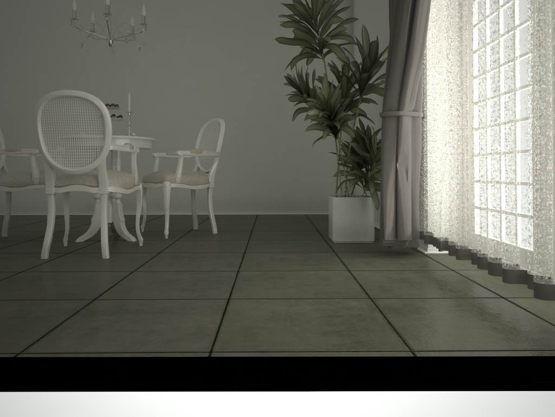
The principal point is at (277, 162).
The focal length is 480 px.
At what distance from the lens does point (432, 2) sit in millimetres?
2946

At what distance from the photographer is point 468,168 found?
246 centimetres

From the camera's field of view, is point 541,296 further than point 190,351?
Yes

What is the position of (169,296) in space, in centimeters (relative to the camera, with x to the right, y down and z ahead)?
(-48, 59, 212)

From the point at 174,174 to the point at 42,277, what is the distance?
1.64m

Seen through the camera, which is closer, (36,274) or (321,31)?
(36,274)

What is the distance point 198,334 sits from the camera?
5.35ft

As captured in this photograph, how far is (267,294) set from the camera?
216 centimetres

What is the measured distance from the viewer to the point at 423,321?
176cm

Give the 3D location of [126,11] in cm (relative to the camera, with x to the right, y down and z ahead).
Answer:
(-198, -199, 628)

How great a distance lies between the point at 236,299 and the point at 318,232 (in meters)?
2.34

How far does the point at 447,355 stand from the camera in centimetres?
144

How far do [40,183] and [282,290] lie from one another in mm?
2435

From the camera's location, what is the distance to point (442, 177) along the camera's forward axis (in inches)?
111

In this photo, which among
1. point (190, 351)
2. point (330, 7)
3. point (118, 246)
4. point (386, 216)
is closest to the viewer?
point (190, 351)

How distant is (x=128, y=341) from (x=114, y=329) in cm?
15

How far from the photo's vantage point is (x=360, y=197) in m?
3.73

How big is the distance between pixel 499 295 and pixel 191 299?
1.37 meters

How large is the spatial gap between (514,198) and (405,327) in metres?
0.71

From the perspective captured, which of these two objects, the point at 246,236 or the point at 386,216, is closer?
the point at 386,216

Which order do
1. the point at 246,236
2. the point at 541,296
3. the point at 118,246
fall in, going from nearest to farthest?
the point at 541,296, the point at 118,246, the point at 246,236

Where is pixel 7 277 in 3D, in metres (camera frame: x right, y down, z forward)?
(-1.42, 0.60, 2.52)

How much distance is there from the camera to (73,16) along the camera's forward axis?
3791 millimetres
